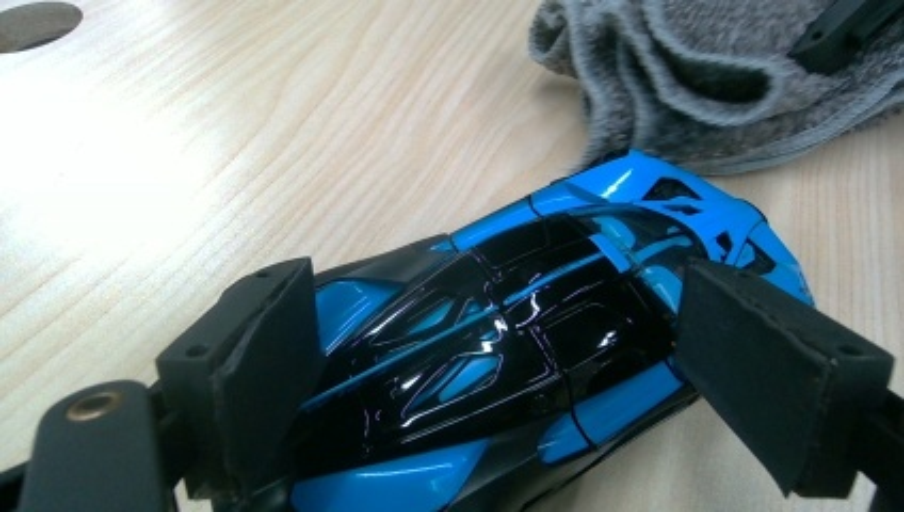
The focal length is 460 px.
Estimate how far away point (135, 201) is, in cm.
16.1
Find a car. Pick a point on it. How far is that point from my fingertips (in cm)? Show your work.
Where the fingertips would meet: at (491, 287), depth ≈ 11.4 cm
Car: at (497, 327), depth ≈ 9.9 cm
Forward = object depth − fingertip depth = 9.9 − 11.4 = -1.5 cm
Right of the fingertips ≈ 0.0 cm
Down from the fingertips ≈ 0.8 cm
Distance = √(forward² + right² + down²) = √((-1.5)² + 0.0² + 0.8²) = 1.7 cm
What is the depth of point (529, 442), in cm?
9.1
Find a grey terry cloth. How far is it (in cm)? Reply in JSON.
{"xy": [702, 97], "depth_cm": 14.6}
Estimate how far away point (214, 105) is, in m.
0.191
